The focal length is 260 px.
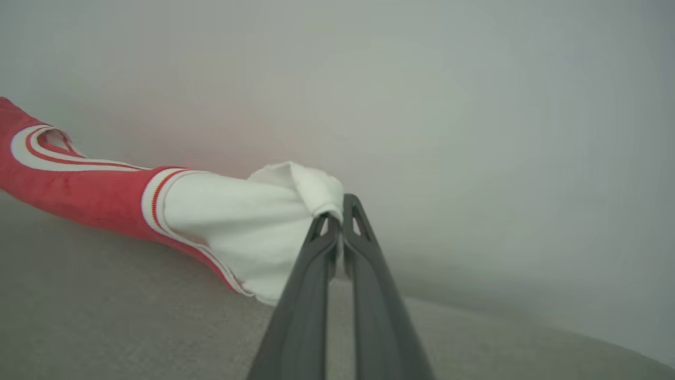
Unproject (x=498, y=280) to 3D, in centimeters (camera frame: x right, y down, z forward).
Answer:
(23.5, 13.6, 36.7)

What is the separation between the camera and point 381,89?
0.25 m

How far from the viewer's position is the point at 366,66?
236mm

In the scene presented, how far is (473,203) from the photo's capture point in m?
0.30

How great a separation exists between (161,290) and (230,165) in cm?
15.6

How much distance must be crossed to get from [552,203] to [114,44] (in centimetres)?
51.2

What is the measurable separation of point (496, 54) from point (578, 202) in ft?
0.66

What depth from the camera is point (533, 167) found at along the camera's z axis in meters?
0.27

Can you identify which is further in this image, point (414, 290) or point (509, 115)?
point (414, 290)

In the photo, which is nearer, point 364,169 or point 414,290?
point 364,169

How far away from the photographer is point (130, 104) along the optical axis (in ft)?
0.98

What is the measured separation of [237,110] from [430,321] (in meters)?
0.31

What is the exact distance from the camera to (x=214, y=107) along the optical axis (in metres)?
0.28

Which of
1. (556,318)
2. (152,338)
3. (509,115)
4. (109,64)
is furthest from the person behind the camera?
(556,318)

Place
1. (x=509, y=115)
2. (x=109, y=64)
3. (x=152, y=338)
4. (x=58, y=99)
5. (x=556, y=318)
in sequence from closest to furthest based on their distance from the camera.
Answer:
1. (x=152, y=338)
2. (x=509, y=115)
3. (x=109, y=64)
4. (x=58, y=99)
5. (x=556, y=318)

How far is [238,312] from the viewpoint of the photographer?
242 millimetres

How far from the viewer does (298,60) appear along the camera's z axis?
0.24 metres

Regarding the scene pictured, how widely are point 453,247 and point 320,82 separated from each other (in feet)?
0.88

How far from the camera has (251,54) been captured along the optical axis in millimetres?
245

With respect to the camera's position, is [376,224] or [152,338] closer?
[152,338]

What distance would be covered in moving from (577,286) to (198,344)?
0.48 metres

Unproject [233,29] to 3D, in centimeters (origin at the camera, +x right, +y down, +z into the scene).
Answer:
(-9.6, -14.7, 23.6)

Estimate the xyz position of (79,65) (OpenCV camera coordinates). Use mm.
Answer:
(-298, -140, 280)
